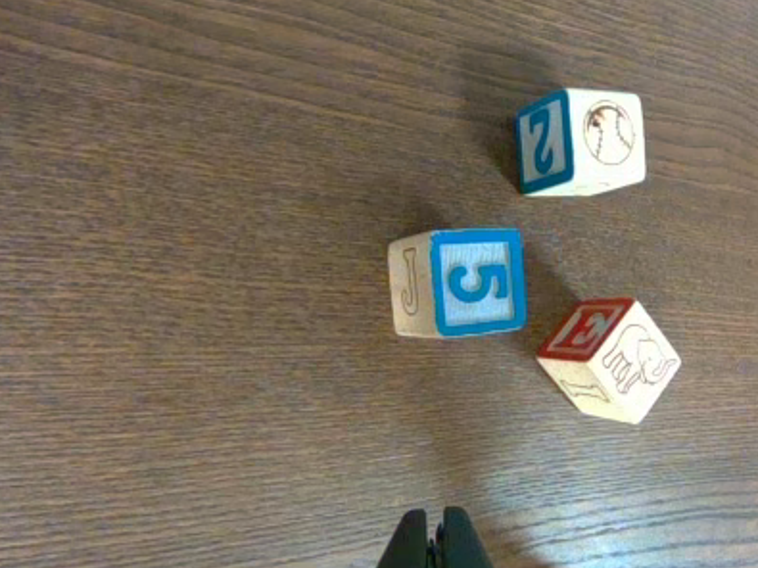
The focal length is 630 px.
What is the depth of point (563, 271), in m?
0.233
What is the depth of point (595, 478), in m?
0.240
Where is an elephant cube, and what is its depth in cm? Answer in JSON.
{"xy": [613, 361], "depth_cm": 20.3}
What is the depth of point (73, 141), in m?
0.161
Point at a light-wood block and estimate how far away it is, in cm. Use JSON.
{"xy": [582, 125], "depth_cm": 19.7}
